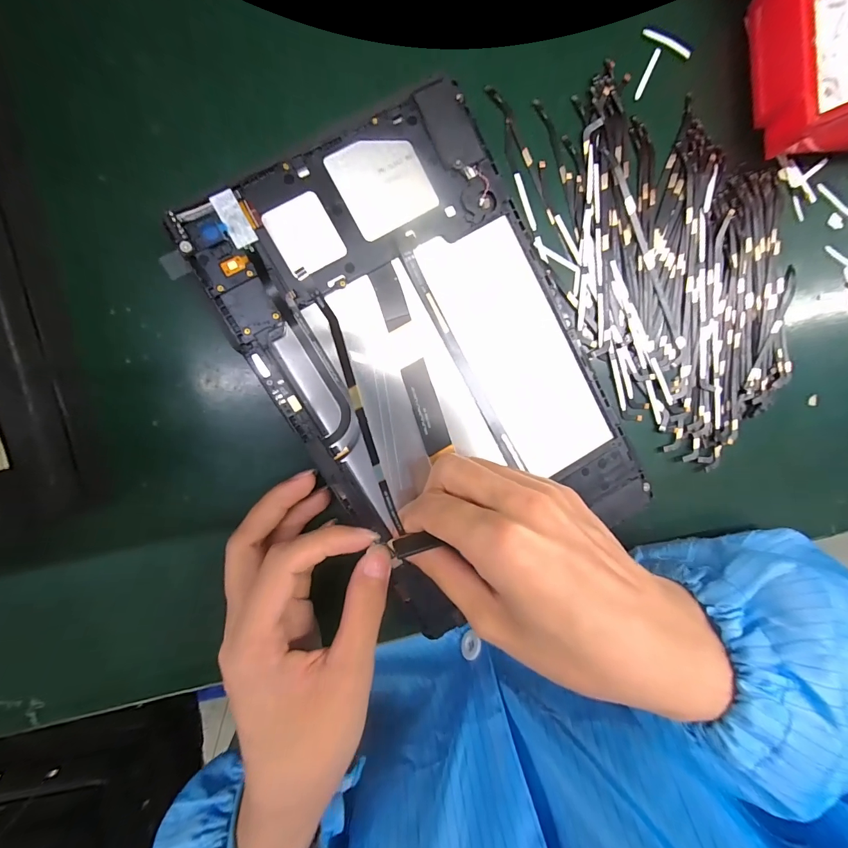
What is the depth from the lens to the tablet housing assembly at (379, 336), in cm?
18.5
